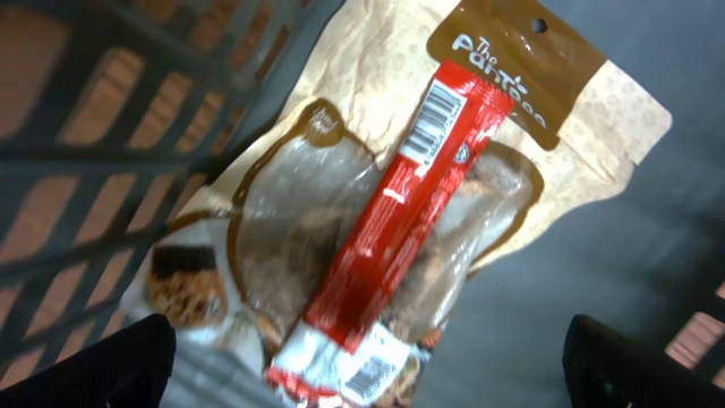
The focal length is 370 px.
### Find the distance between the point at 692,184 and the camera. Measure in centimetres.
18.6 centimetres

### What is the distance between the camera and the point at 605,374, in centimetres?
7.7 centimetres

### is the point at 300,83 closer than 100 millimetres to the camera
no

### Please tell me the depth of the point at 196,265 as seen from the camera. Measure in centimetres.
16.2 centimetres

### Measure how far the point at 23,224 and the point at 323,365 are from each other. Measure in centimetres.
11.7 centimetres

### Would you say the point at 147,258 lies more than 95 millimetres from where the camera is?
yes

